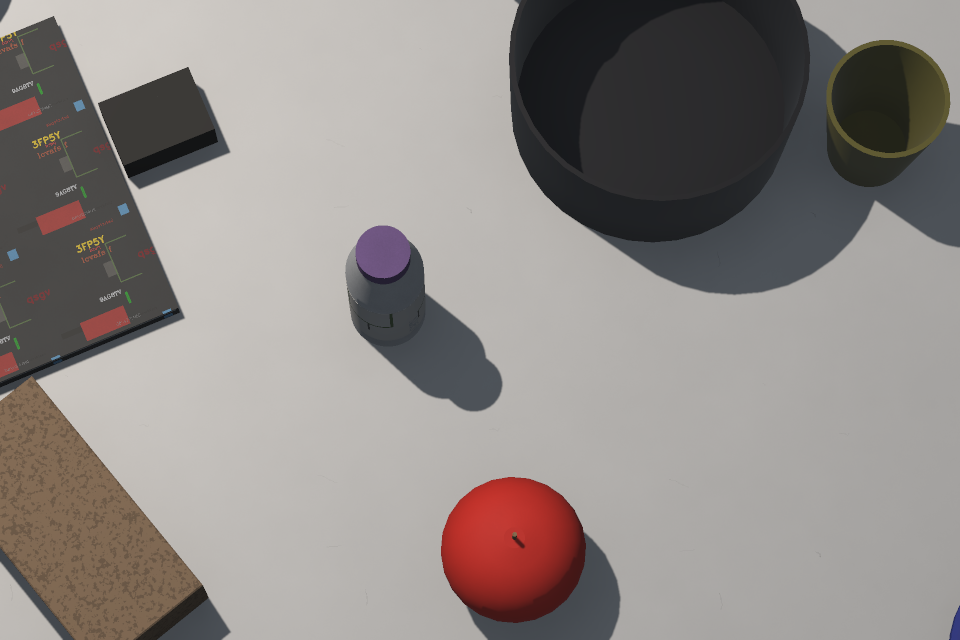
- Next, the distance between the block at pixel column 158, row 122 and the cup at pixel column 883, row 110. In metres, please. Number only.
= 0.43
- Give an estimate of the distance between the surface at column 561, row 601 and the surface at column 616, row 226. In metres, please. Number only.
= 0.23
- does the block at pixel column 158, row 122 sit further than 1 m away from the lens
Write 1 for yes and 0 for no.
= 1
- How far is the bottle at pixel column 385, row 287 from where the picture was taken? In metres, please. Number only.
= 1.77
